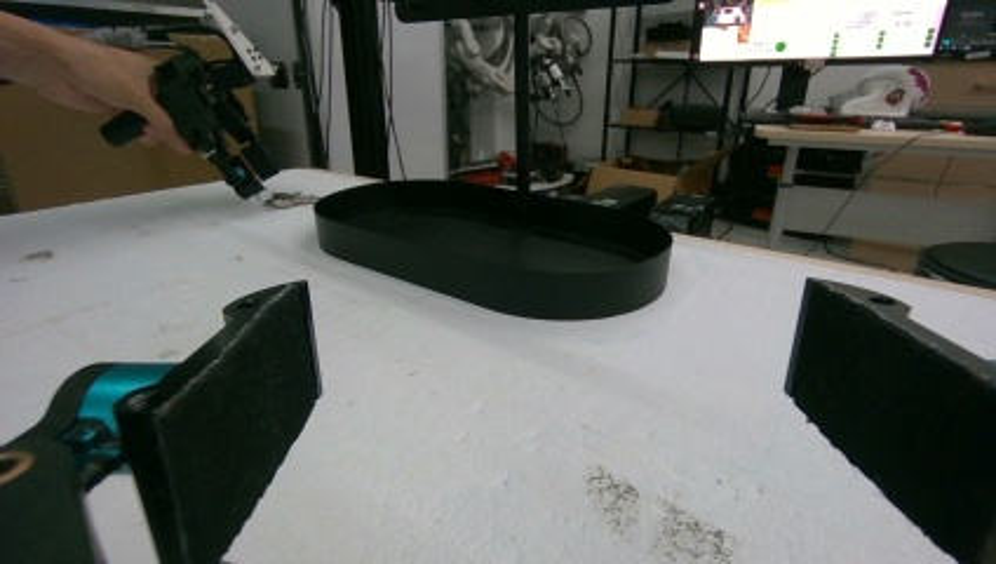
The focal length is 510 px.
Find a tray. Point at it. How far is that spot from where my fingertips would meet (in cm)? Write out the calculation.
Where the fingertips would meet: pixel (537, 311), depth ≈ 11.2 cm
Tray: pixel (543, 257), depth ≈ 38.7 cm
Ahead = object depth − fingertip depth = 38.7 − 11.2 = 27.5 cm
Right of the fingertips ≈ 2.6 cm
Down from the fingertips ≈ -2.5 cm
Distance = √(ahead² + right² + down²) = √(27.5² + 2.6² + (-2.5)²) = 27.7 cm
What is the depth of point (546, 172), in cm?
312.3
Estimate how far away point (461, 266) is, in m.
0.308
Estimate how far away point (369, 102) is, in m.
1.105
